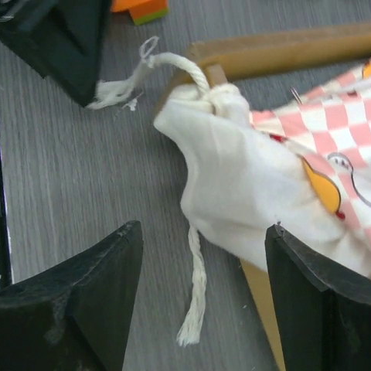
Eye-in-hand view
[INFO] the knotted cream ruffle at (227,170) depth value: 18.0 cm
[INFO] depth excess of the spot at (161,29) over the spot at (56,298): 23.6 cm
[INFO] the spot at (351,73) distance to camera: 24.3 cm
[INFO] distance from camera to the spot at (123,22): 29.4 cm
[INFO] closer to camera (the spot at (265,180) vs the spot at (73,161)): the spot at (265,180)
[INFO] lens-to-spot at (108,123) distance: 27.6 cm
